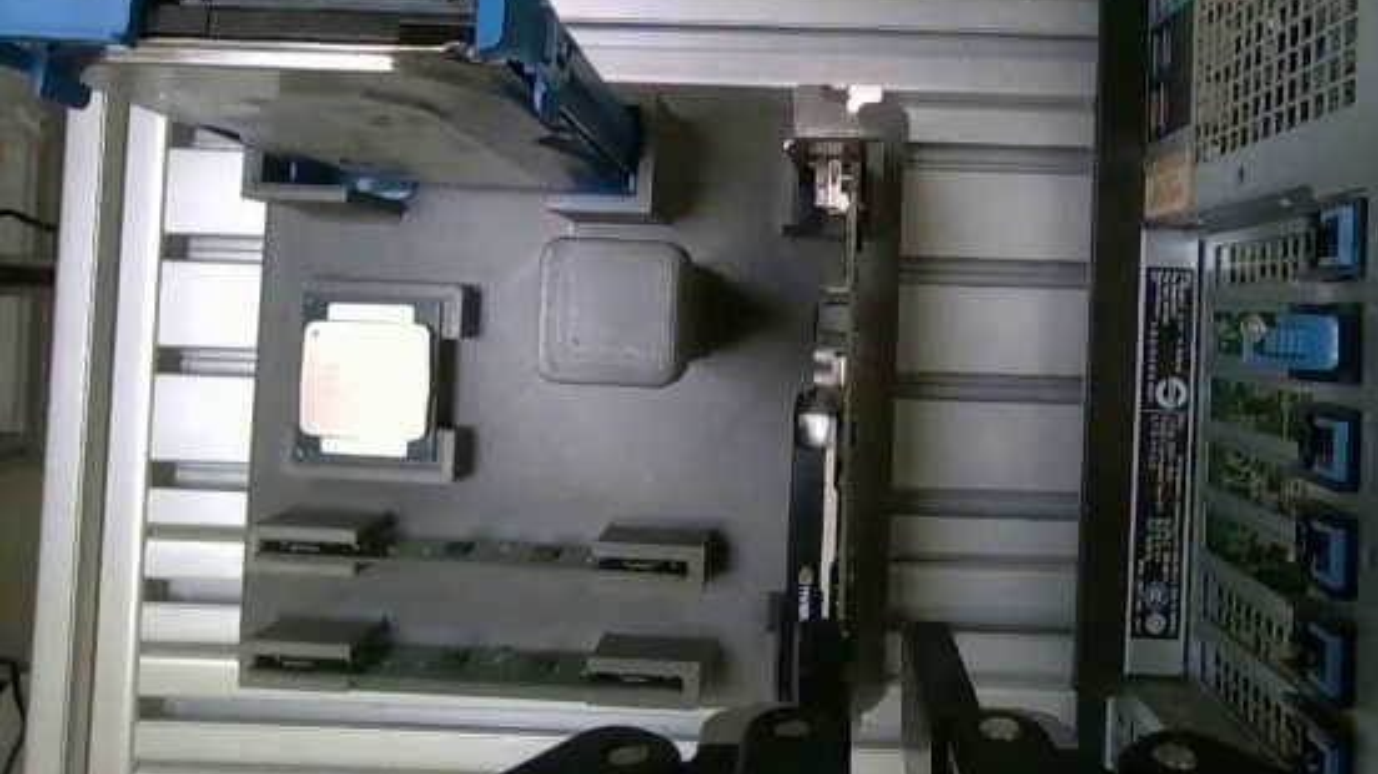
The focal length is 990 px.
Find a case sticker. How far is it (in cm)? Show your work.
Position in the image: (1164, 465)
Edges: (1155, 673), (1171, 267)
Size in pixels = sqrt((1171 - 1155)**2 + (673 - 267)**2) = 406 px
True size ~ 13.1 cm
Distance from the camera = focal length * true size / size in pixels = 990 * 13.1 / 406 = 31.9 cm
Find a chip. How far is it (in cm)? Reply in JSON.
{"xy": [375, 373], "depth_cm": 31.7}
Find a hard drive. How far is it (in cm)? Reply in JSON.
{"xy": [350, 91], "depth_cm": 20.6}
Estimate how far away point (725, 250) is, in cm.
33.4
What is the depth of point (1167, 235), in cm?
31.8
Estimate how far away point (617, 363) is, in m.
0.19
